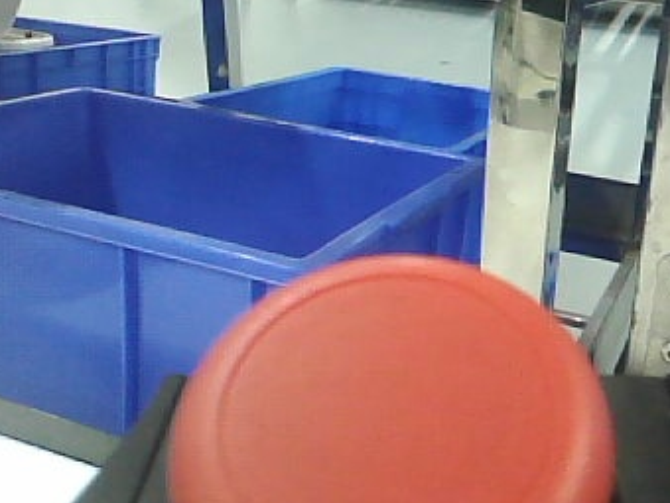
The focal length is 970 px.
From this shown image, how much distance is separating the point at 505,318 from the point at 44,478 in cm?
59.6

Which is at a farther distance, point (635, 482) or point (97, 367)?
point (97, 367)

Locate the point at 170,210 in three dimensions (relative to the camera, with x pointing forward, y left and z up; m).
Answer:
(1.056, 0.174, 0.045)

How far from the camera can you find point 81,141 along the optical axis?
3.505ft

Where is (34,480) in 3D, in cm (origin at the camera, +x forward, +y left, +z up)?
(63.8, 18.4, -14.0)

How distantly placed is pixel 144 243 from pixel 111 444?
0.160 meters

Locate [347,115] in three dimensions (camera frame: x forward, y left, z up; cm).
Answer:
(139.4, -1.8, 19.6)

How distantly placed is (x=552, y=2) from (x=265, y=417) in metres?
0.410

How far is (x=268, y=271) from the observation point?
609 millimetres

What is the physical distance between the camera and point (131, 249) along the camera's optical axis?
26.14 inches

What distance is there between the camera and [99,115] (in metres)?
1.067

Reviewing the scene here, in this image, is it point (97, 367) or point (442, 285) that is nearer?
point (442, 285)

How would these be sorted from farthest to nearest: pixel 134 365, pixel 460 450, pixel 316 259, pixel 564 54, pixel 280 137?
pixel 280 137
pixel 134 365
pixel 316 259
pixel 564 54
pixel 460 450

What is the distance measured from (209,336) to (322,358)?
583 millimetres

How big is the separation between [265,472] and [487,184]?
0.451 m

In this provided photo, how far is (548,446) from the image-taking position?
8.2cm

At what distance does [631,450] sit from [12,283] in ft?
2.233

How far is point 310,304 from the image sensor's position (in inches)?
3.72

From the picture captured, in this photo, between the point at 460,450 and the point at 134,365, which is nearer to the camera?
the point at 460,450

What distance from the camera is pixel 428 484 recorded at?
0.080 metres

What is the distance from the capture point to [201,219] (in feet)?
3.409

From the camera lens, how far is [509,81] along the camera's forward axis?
1.592ft

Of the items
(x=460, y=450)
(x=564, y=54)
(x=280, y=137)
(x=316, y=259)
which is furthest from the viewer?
(x=280, y=137)
